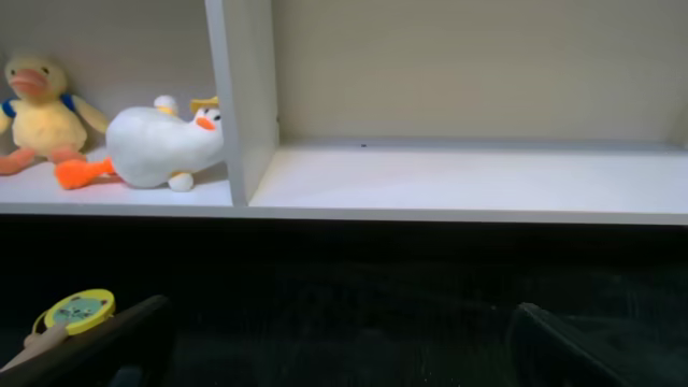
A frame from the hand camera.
**The white duck plush at (163, 148), left of the hand or right of it? Tell me briefly.**
My answer: left.

**Could you estimate how far the yellow duck plush at (44, 109) is from the fingertips of the gripper? Answer in a sentence.**
The gap is 0.425 m.

**Suppose you drive the end effector forward by 0.1 m. Would you still come up short of the white duck plush at (163, 148)? Answer yes or no.**
Yes.

